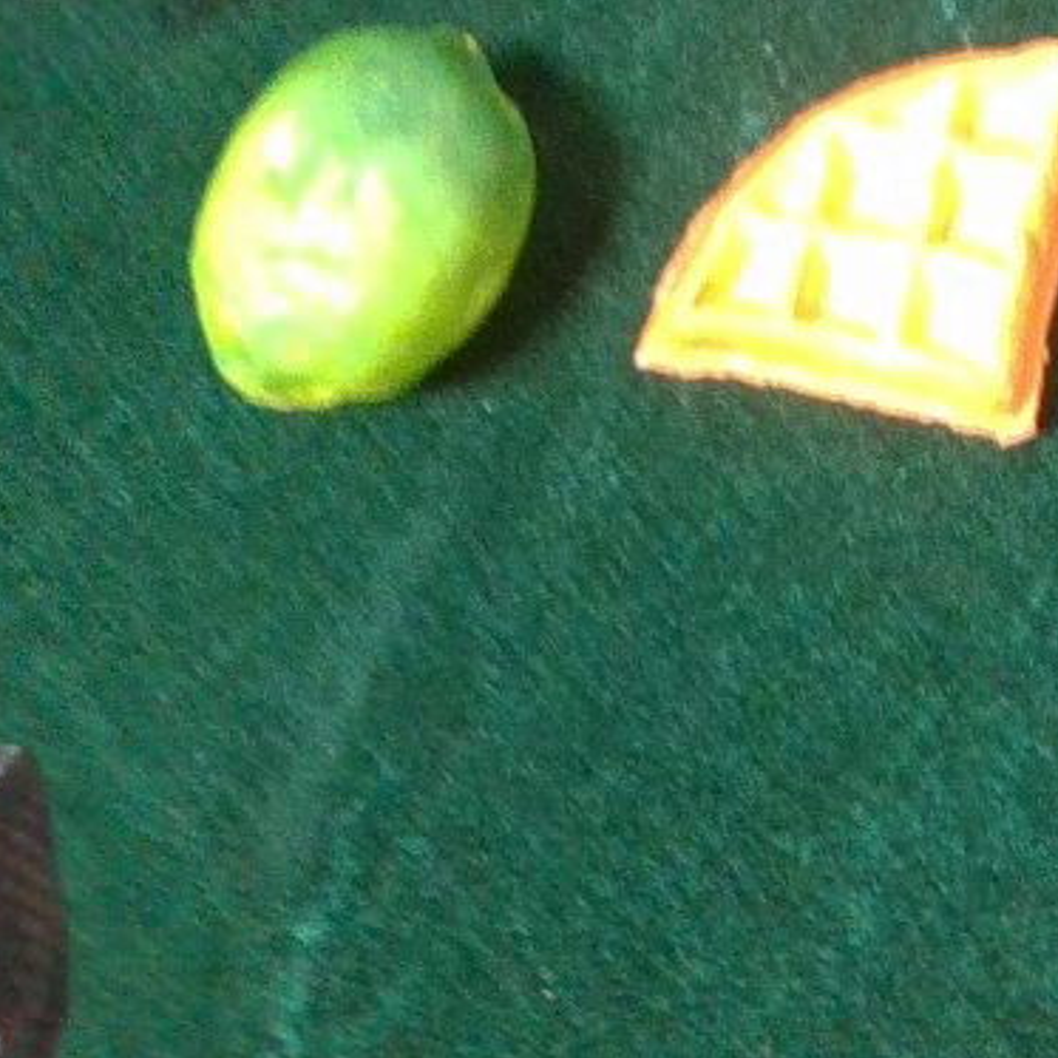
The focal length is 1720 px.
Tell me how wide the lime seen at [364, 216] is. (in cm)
Roughly 6.8cm

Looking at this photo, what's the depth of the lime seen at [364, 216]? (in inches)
Roughly 13.5in

